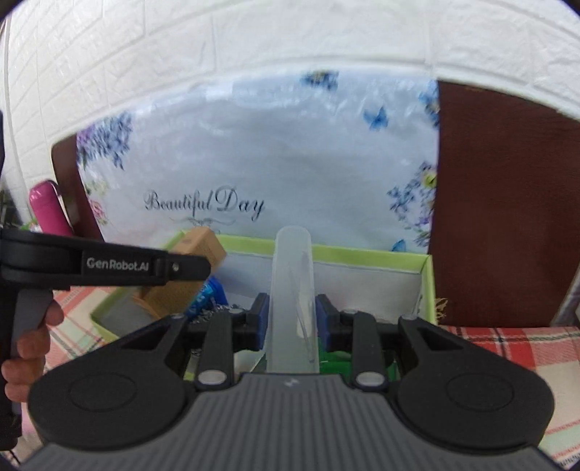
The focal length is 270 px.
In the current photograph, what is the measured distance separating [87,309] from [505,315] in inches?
22.58

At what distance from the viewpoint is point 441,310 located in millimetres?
253

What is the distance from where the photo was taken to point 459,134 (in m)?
0.173

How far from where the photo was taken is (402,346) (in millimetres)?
79

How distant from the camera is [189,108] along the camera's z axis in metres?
0.235

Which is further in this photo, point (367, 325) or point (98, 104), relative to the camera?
point (98, 104)

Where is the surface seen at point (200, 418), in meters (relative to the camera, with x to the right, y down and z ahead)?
(-0.018, 0.036, 0.042)

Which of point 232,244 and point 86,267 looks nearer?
point 86,267

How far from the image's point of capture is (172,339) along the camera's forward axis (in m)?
0.072

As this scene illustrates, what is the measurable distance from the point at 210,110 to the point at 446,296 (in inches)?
11.86

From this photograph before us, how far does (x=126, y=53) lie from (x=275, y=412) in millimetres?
395

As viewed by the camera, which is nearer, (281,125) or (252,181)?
(281,125)

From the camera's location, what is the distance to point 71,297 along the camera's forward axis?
348 millimetres

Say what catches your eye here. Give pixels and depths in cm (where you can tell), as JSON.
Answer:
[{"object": "pink bottle", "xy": [47, 208]}, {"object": "tan box", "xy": [172, 296]}, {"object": "brown board", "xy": [508, 217], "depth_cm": 18.5}, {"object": "clear plastic tube", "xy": [293, 290]}]

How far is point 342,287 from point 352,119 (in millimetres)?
163

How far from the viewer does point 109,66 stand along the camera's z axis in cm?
25.8

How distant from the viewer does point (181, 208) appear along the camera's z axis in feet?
0.984

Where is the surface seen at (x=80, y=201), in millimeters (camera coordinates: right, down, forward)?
(-385, -61, 382)
